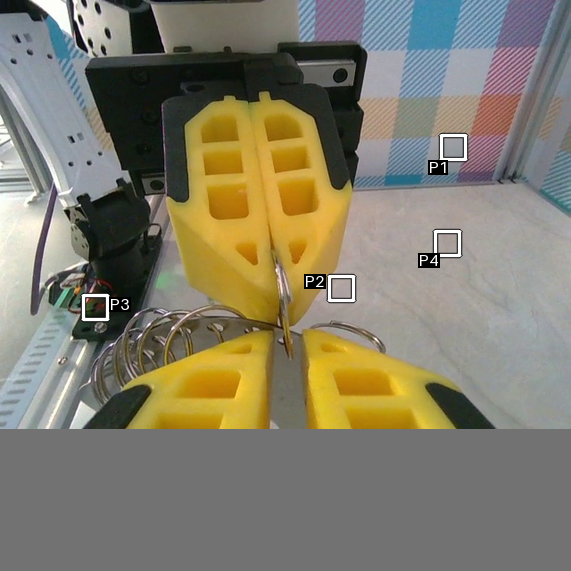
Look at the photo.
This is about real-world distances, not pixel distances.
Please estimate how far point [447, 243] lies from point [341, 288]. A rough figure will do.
208 millimeters
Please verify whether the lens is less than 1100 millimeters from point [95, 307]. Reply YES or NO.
YES
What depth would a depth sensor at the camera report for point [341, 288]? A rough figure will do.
482 millimeters
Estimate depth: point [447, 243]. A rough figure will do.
563 millimeters
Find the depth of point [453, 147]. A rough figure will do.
772 millimeters
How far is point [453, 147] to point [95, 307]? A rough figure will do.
747 millimeters
